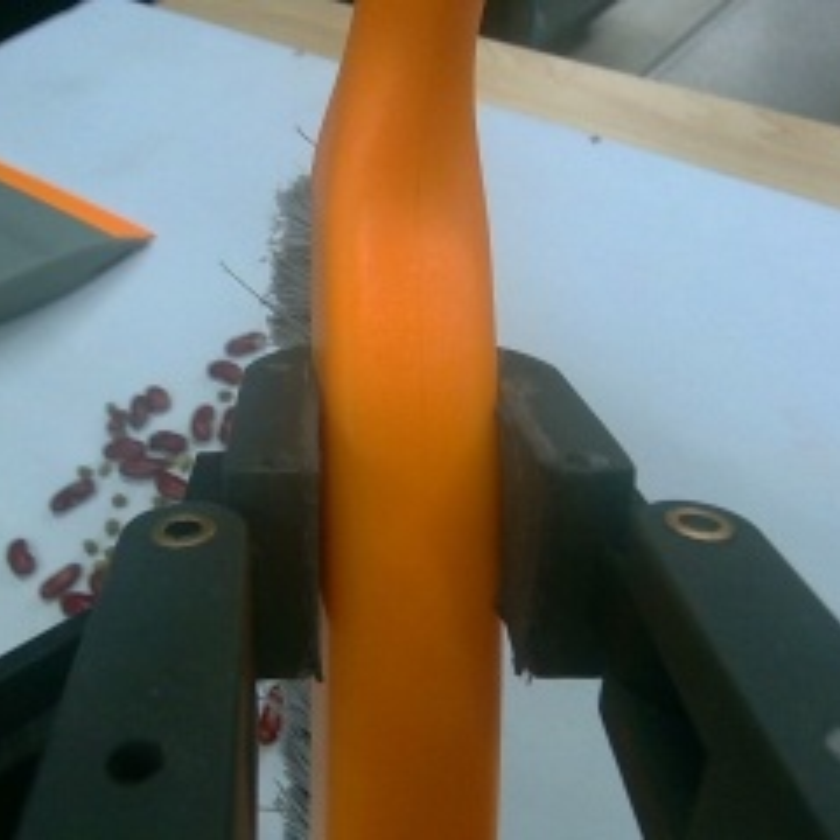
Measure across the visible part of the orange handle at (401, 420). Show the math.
Physical size ≈ 1.7 cm
Edge pixels: (323, 420), (491, 420)
Apparent size = 491 - 323 = 168 px
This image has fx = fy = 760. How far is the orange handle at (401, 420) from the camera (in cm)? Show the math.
Depth = focal length * physical size / apparent size = 760 * 1.7 / 168 = 7.7 cm
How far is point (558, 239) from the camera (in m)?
0.33
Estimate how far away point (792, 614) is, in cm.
6.0
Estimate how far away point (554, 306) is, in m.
0.31
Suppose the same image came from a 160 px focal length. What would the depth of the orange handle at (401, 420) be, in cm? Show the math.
Depth = focal length * physical size / apparent size = 160 * 1.7 / 168 = 1.6 cm
